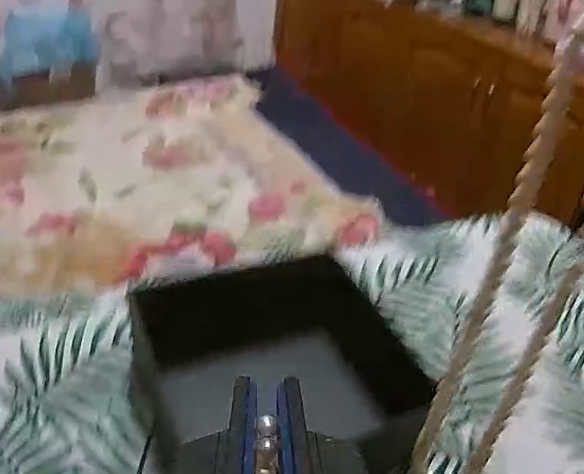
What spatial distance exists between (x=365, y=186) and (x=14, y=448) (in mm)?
938

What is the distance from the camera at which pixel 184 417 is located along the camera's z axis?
0.291m

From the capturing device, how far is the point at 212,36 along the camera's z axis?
6.967ft

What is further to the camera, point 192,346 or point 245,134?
point 245,134

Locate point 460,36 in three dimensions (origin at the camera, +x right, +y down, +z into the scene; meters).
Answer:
(0.503, -0.597, 1.516)

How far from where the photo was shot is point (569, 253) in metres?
0.478

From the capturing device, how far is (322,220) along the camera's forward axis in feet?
3.230

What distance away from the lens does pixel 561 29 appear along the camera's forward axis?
1432mm

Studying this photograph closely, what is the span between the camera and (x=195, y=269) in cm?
82.0

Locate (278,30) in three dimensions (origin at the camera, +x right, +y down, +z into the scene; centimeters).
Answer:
(-5.0, -90.2, 229.2)

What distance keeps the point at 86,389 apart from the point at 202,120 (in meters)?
1.069

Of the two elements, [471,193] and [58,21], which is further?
[58,21]

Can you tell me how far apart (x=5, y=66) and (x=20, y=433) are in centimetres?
181.6

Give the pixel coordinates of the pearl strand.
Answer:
[502, 258]

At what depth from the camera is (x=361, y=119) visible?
6.512ft

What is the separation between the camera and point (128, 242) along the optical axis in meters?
0.864

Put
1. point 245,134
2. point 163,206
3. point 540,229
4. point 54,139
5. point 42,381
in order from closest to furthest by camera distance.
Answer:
1. point 42,381
2. point 540,229
3. point 163,206
4. point 54,139
5. point 245,134

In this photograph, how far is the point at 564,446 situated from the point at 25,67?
1.900m
